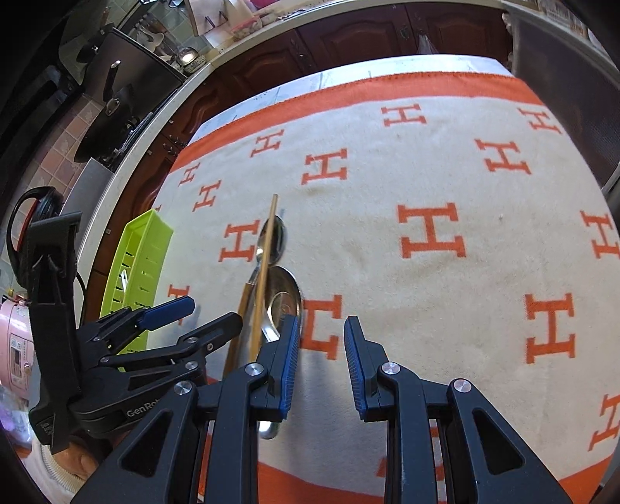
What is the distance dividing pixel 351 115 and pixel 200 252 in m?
0.24

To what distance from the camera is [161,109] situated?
46.9cm

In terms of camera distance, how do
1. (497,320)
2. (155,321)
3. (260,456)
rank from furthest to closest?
(155,321) > (260,456) > (497,320)

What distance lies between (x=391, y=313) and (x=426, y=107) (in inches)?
8.86

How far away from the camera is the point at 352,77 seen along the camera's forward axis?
28.8cm

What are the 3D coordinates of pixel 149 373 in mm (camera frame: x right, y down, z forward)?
(-88, 55, 89)

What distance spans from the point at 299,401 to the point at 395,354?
0.07 m

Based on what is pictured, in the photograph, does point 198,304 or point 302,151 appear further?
point 302,151

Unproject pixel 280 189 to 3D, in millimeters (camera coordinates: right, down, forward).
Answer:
(-41, -78, 231)

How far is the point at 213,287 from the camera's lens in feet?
0.71

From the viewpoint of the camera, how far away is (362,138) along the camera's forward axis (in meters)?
0.21

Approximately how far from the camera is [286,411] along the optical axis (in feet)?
0.22

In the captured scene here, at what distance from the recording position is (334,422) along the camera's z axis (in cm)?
13.2

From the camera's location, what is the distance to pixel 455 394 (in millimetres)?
60

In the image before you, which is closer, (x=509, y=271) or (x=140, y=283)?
(x=509, y=271)

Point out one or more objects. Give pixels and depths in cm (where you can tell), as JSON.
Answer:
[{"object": "pink appliance", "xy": [15, 349]}, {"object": "serving spoon", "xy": [285, 298], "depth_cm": 17.8}, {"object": "pan", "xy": [112, 116]}]

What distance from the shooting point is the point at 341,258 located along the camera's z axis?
0.17 metres

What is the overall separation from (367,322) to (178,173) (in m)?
0.44
